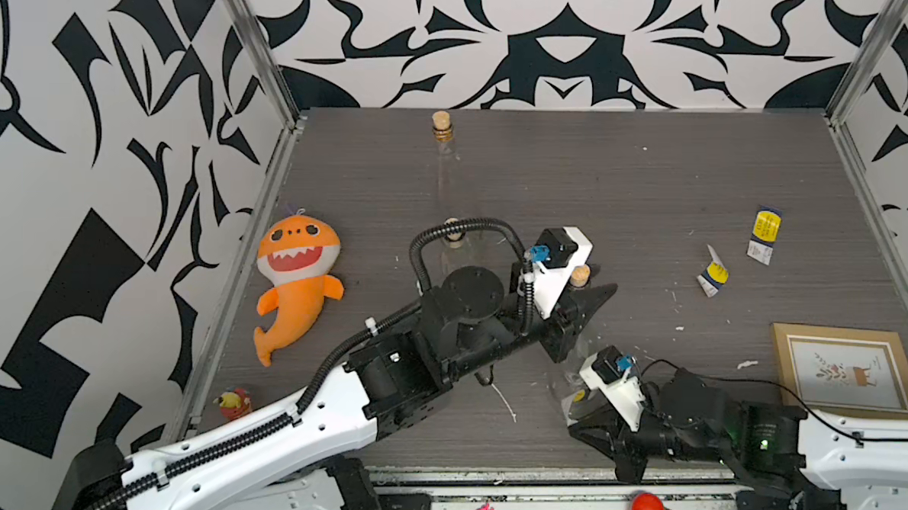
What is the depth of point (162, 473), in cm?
42.1
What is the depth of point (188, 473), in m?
0.430
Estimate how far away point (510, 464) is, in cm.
81.0
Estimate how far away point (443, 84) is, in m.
1.208
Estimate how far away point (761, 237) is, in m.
1.044
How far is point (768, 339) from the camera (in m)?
0.919
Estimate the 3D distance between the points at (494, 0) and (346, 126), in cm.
42.4
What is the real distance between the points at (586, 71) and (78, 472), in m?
0.983
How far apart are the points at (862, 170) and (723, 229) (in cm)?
38.5
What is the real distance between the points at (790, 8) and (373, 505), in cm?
104.9
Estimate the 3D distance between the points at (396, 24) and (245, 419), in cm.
80.2
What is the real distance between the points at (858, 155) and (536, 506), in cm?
94.4
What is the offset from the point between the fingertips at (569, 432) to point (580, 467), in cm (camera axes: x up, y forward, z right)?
-7.5, 5.9, 1.8
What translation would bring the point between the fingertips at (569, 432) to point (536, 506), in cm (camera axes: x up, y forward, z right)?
-11.5, 3.5, -4.2
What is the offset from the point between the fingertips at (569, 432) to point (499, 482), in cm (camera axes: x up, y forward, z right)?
-9.8, 6.5, -9.5
